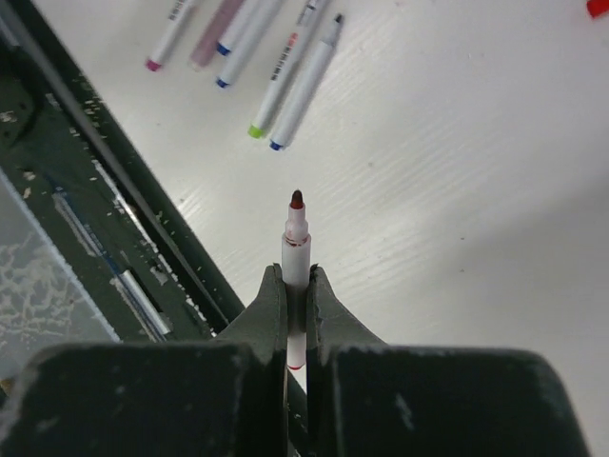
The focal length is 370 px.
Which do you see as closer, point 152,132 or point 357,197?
point 357,197

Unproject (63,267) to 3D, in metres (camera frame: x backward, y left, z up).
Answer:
(-0.376, 0.246, -0.038)

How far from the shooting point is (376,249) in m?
0.244

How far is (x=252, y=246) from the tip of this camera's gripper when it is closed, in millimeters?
137

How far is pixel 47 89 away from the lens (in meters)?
0.318

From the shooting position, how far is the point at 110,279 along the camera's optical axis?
0.352 meters

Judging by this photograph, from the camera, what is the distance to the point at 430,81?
20.2 cm

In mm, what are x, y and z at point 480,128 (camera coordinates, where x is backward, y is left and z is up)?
(-200, -95, 55)

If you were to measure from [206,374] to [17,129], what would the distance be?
15.91 inches

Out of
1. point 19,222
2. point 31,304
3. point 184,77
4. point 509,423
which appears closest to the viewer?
point 509,423

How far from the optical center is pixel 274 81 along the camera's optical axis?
8.94 inches

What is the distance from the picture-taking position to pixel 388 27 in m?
0.202

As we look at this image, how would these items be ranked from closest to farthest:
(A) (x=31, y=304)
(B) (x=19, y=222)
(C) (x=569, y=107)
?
(C) (x=569, y=107), (B) (x=19, y=222), (A) (x=31, y=304)

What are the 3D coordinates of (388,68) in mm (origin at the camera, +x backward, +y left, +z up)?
(-208, -48, 91)

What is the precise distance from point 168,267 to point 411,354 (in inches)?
12.43

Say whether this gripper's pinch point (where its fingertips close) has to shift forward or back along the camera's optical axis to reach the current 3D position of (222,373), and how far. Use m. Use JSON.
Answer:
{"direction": "back", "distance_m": 0.116}

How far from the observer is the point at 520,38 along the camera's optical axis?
0.595 ft

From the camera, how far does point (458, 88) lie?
0.198 metres

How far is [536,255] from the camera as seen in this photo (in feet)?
0.680

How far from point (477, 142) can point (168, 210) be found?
24.1 cm

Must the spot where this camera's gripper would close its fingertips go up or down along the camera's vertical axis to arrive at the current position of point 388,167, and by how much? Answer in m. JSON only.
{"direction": "up", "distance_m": 0.055}

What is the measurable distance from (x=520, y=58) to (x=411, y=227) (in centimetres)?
10.4

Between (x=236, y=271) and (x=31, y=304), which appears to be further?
(x=31, y=304)

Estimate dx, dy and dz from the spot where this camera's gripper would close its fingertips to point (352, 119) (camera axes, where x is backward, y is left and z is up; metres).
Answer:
(-0.075, -0.031, 0.084)

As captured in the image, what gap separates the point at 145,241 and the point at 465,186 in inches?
10.22

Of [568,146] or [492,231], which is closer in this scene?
[568,146]

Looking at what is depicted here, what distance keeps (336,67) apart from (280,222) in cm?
10.8
